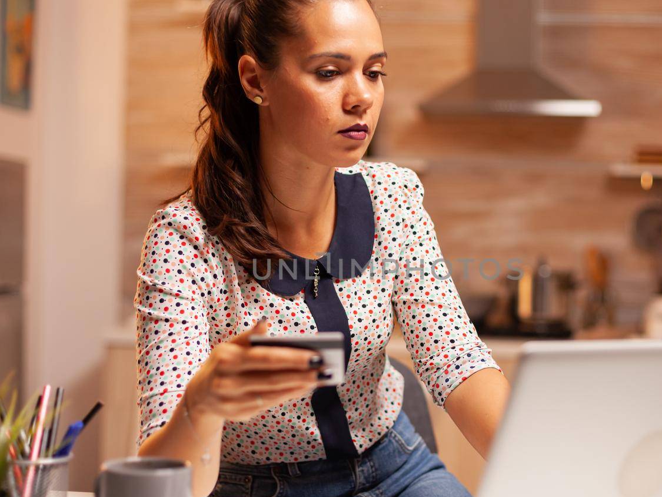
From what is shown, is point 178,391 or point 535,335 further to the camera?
point 535,335

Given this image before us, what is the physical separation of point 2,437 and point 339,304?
2.20ft

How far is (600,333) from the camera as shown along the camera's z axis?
311 cm

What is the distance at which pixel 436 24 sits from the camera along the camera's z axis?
3.56m

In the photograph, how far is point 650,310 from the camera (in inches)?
125

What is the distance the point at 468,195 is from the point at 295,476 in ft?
7.63

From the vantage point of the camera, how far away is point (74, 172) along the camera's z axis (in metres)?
3.63

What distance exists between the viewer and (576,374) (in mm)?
664

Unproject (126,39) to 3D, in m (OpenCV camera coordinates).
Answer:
(-0.80, -0.82, 3.68)

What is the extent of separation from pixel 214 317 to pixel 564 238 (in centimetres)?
241

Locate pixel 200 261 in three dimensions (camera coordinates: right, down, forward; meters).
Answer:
(-0.19, 0.02, 1.33)

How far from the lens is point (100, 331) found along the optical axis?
3657mm

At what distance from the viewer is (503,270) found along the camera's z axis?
11.7 ft

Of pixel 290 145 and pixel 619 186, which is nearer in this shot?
pixel 290 145

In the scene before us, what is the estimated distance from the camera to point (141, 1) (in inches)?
144

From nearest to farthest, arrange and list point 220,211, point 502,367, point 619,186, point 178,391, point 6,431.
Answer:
point 6,431, point 178,391, point 220,211, point 502,367, point 619,186

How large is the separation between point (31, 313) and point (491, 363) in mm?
2550

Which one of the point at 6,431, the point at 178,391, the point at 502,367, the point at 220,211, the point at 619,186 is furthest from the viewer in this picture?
the point at 619,186

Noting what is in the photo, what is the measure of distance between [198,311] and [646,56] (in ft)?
8.94

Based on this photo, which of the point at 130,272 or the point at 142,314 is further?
the point at 130,272

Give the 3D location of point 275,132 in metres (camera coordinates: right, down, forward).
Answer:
(-0.09, -0.18, 1.45)

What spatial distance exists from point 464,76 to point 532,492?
2.93m

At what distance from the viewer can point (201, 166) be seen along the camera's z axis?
1437 mm
